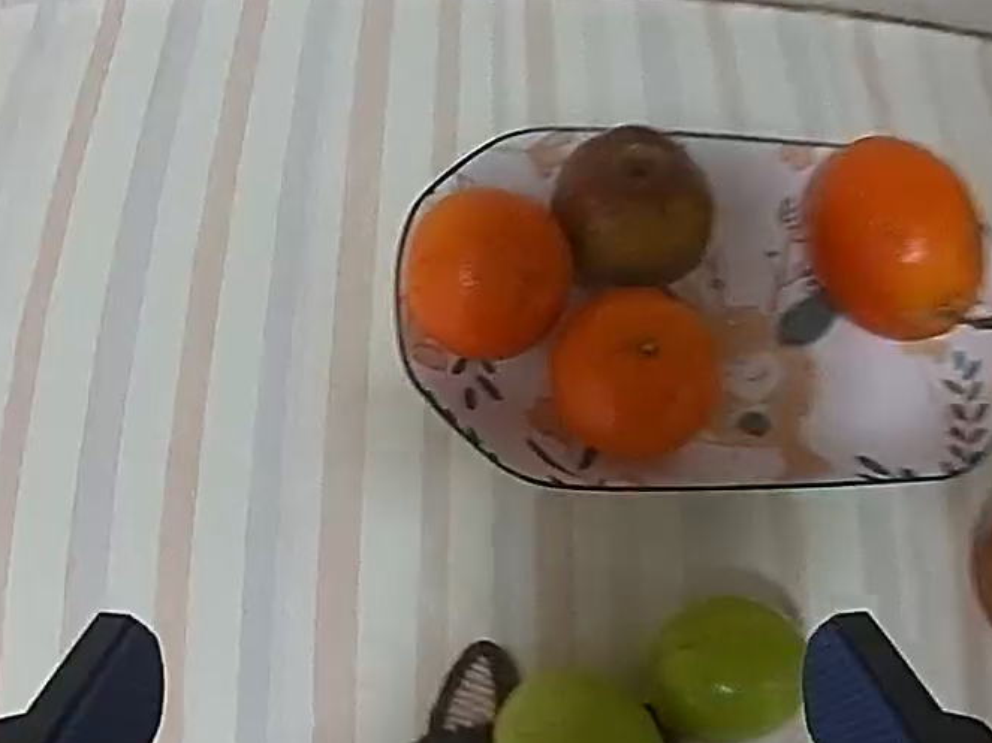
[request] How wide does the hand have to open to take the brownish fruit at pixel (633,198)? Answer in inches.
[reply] 2.3in.
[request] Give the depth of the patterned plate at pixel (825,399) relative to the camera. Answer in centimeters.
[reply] 36.4cm.
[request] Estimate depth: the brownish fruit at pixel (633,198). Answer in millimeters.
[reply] 330mm.
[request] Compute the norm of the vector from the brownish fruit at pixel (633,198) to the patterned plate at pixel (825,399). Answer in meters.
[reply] 0.120m.
